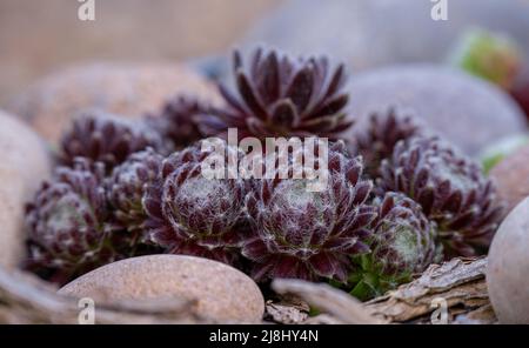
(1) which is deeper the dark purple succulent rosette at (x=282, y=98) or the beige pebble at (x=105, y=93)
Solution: The beige pebble.
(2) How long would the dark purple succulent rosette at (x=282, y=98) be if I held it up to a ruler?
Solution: 3.2 centimeters.
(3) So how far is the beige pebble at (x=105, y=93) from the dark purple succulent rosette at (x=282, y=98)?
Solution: 14.4 centimeters.
